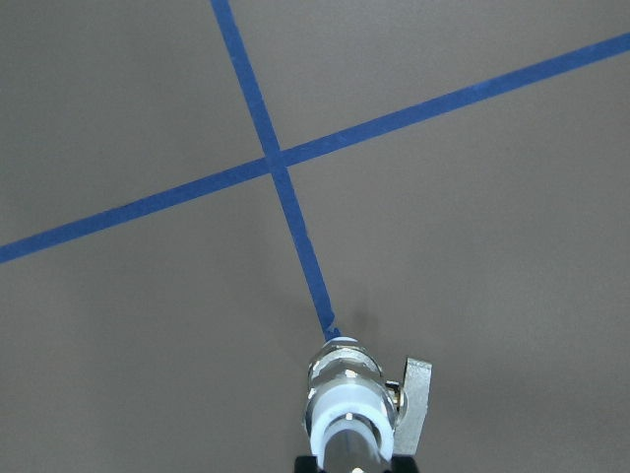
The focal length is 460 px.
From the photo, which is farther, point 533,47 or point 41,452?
point 41,452

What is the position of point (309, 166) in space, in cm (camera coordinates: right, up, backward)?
(-0.3, 4.3, -27.7)

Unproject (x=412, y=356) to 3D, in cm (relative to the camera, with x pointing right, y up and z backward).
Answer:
(6.1, -7.3, -27.9)

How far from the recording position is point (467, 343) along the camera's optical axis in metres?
0.277

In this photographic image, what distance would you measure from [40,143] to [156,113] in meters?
0.075

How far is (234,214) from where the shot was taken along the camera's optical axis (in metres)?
0.280

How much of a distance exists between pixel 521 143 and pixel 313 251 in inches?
5.48

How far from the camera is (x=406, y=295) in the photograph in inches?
10.93

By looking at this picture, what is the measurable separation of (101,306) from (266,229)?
4.53 inches

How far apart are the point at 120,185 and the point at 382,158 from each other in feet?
0.531

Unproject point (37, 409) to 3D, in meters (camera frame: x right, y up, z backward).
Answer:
(-0.177, -0.111, -0.291)

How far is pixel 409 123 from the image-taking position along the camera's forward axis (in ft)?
0.894

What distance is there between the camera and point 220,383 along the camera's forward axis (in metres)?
0.285

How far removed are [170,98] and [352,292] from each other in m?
0.163

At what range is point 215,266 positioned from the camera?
0.282 metres

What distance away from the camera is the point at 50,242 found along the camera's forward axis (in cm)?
28.6

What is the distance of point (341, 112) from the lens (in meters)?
0.274

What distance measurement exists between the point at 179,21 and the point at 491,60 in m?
0.188

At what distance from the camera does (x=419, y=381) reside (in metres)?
0.231

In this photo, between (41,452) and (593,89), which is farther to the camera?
(41,452)
